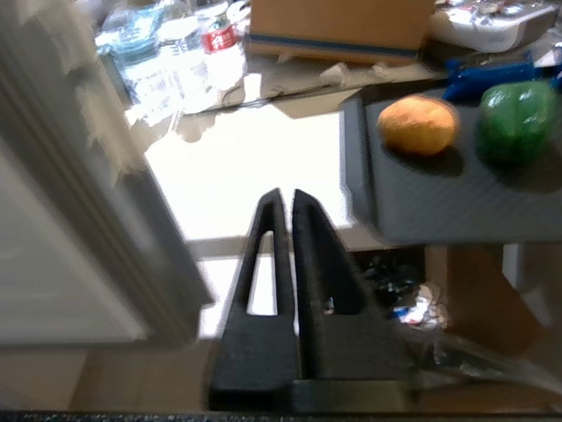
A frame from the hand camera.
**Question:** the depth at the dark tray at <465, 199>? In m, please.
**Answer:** 0.416 metres

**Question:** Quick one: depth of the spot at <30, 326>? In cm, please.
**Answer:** 36.3 centimetres

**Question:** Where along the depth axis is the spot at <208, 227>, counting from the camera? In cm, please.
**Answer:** 47.5 centimetres

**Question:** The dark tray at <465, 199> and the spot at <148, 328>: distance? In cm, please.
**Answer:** 34.9 centimetres

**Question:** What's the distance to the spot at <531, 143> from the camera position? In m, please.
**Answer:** 0.416 metres

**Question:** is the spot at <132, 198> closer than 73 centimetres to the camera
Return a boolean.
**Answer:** true

